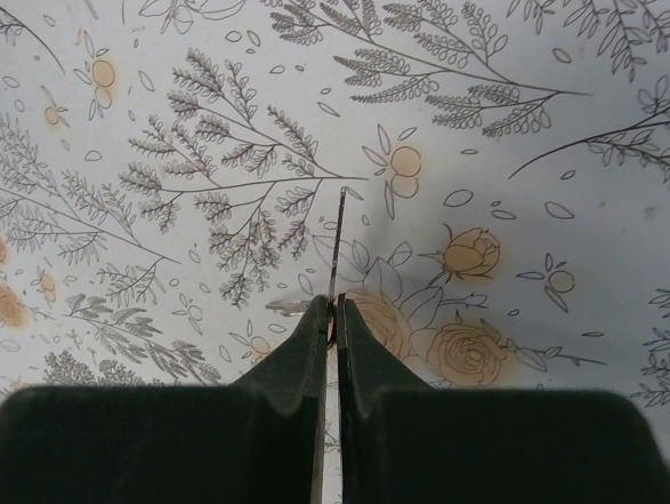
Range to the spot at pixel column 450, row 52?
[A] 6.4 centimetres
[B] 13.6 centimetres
[B] 13.6 centimetres
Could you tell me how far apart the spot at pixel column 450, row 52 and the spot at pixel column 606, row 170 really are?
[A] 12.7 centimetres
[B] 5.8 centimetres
[B] 5.8 centimetres
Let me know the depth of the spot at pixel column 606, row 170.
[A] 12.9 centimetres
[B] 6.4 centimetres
[A] 12.9 centimetres
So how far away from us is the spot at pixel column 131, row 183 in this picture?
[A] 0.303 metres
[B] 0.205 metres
[B] 0.205 metres
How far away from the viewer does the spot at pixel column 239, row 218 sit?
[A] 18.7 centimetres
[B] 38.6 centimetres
[A] 18.7 centimetres
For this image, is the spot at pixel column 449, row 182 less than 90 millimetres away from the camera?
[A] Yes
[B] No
[B] No
